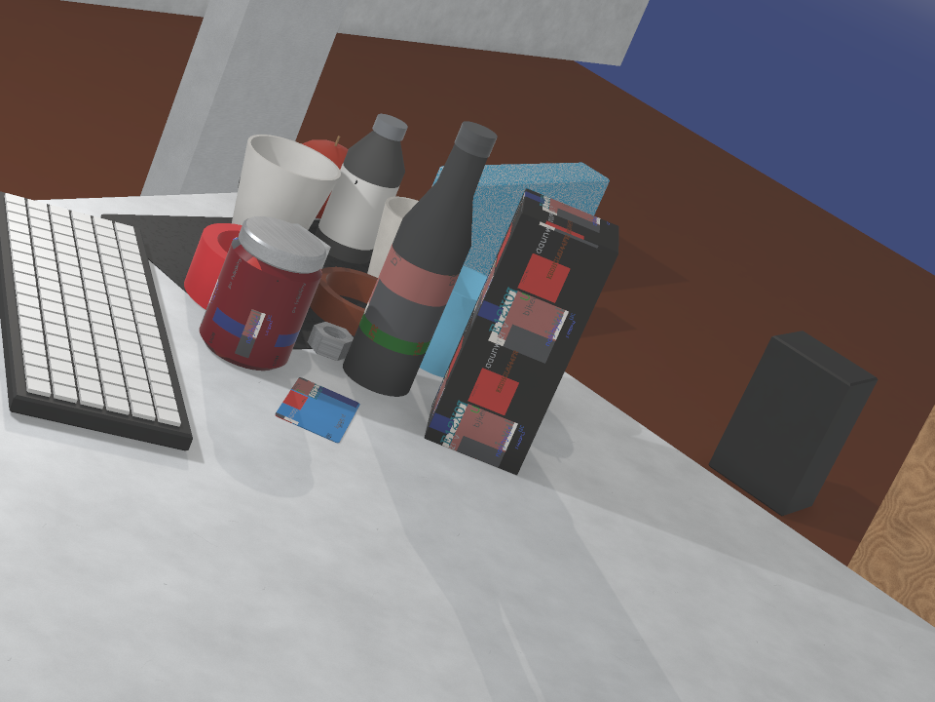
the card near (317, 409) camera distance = 1.59 meters.
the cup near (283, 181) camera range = 1.80 meters.
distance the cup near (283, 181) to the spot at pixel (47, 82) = 2.98 meters.
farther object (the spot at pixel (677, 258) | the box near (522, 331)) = The spot at pixel (677, 258).
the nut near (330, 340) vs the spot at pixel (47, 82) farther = The spot at pixel (47, 82).
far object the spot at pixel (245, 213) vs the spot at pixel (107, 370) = The spot at pixel (245, 213).
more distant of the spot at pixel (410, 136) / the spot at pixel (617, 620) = The spot at pixel (410, 136).
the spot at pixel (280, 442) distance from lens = 1.52 meters.
